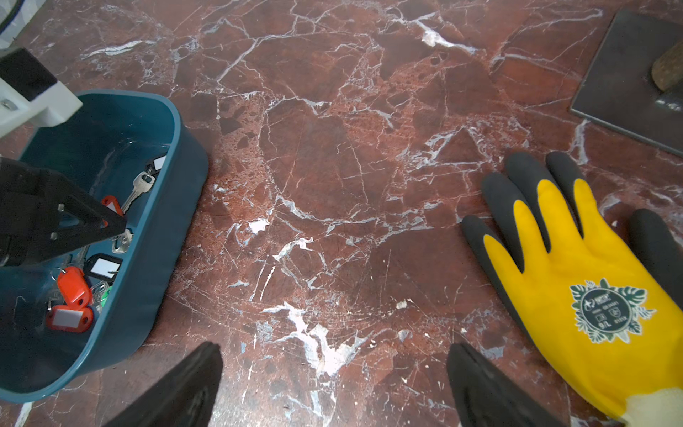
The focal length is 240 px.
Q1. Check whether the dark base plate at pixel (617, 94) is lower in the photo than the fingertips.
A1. No.

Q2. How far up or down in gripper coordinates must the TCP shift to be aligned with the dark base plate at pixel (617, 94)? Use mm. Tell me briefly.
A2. Move the gripper 82 mm up.

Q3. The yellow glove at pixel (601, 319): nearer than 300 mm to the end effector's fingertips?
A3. yes

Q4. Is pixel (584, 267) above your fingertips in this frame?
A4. Yes.

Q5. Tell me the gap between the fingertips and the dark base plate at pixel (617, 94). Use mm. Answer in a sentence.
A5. The gap between the jaw tips and the dark base plate at pixel (617, 94) is about 357 mm.

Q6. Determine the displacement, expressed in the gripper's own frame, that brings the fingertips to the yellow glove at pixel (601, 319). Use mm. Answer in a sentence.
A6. Move the gripper 187 mm right, 48 mm down and 59 mm forward.

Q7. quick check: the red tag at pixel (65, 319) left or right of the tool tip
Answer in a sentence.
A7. Horizontally, the red tag at pixel (65, 319) is offset from the gripper to the left.

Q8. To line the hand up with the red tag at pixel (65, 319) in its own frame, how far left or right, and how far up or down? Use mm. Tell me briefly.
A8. It's 272 mm left and 107 mm down.

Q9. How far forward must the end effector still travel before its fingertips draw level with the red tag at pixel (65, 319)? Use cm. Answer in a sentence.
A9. The forward distance from the fingertips along the approach axis to the red tag at pixel (65, 319) is 10.7 cm.

